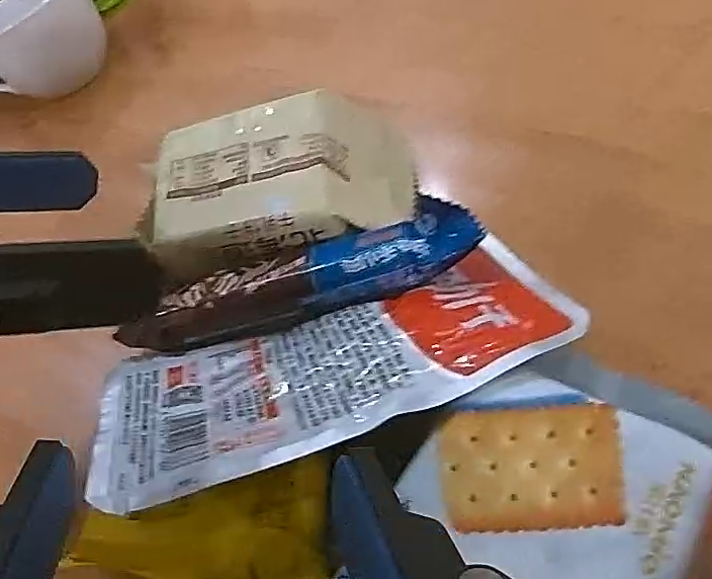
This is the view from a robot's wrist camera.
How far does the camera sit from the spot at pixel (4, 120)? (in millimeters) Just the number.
369
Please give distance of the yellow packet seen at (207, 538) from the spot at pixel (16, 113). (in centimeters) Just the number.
34.6
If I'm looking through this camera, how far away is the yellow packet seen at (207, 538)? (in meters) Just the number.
0.149
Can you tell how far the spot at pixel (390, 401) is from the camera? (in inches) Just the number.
5.5
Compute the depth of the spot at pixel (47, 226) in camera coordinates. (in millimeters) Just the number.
283
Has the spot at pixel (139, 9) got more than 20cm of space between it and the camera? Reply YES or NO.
YES
